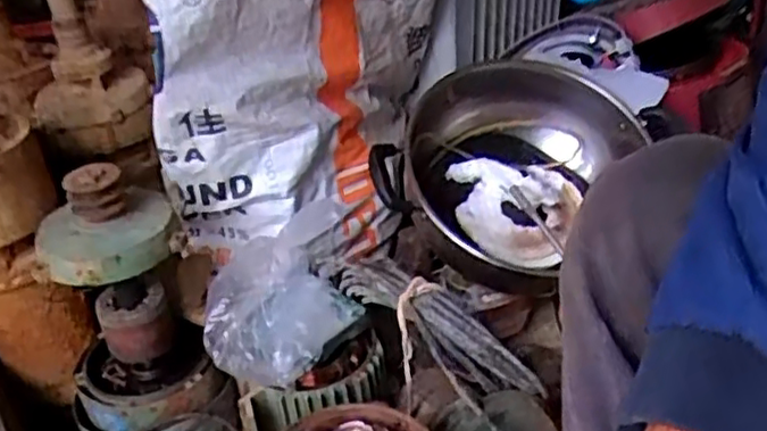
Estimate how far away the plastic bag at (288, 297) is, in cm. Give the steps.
Edge pixels: (346, 211), (207, 351)
Real size ≈ 21.6 cm
Size in the image = sqrt((346 - 207)^2 + (351 - 211)^2) = 197 px
Focal length ≈ 750 px
Distance = focal length * real size / size in the image = 750 * 21.6 / 197 = 82.2 cm
